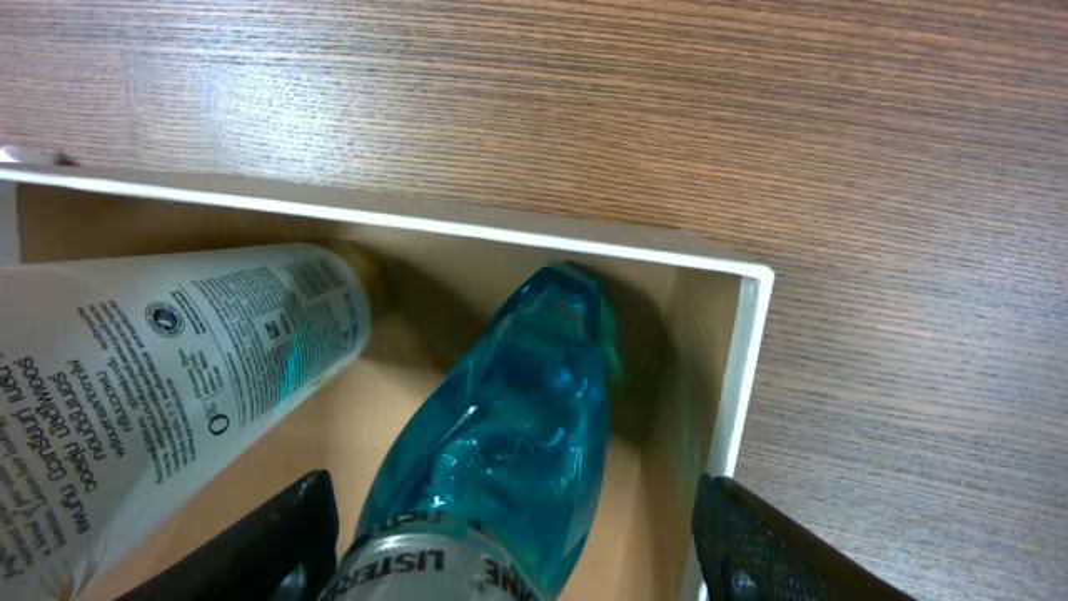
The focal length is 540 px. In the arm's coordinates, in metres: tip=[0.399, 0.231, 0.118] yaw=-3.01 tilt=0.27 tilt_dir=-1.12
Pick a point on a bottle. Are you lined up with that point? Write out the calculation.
Bottle: pixel (476, 516)
Spot straight below the gripper: (534, 459)
Offset right in the image ≈ -0.009 m
Offset up in the image ≈ -0.004 m
Image right, in the arm's axes = (cos(yaw), sin(yaw)) = (cos(-3.01), sin(-3.01)) = (-0.991, -0.131)
Image up, in the arm's axes = (-sin(yaw), cos(yaw)) = (0.131, -0.991)
Move = offset right × image right + offset up × image up = -0.009 × (-0.991, -0.131) + (-0.004) × (0.131, -0.991) = (0.008, 0.005) m
Target = tip + move = (0.399, 0.231) + (0.008, 0.005) = (0.407, 0.236) m
Distance to move = √(0.008² + 0.005²) = 0.009 m
Lined up (within 0.02 m)? 0.009 < 0.02, so yes
